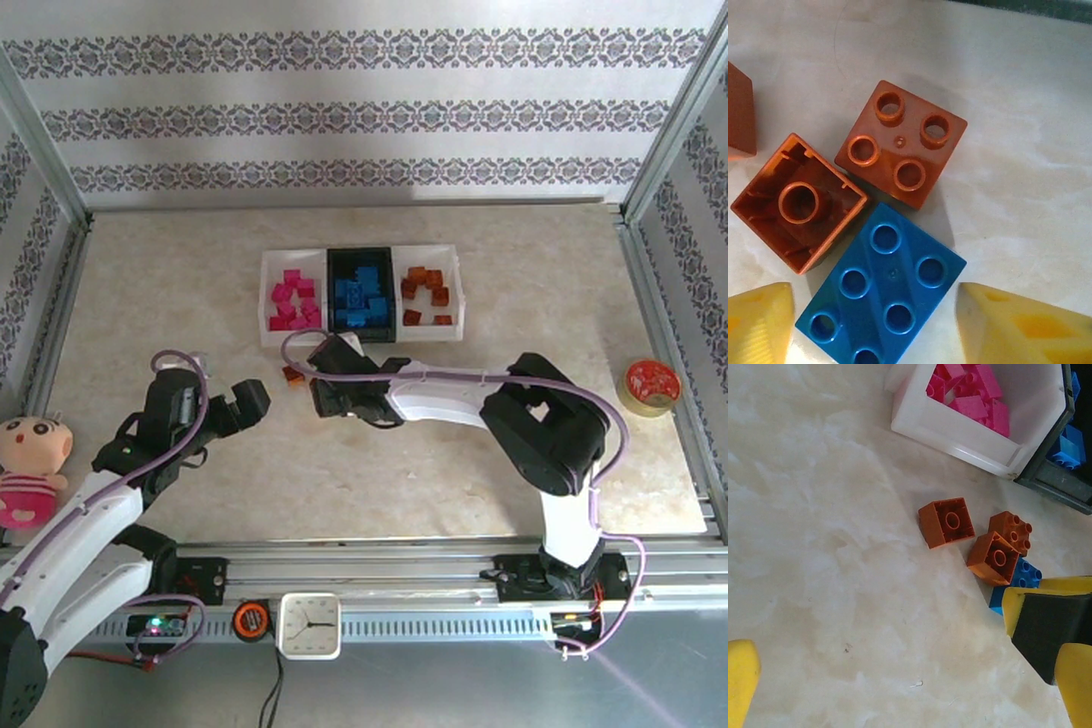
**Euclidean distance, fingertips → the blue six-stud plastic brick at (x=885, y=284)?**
0.008m.

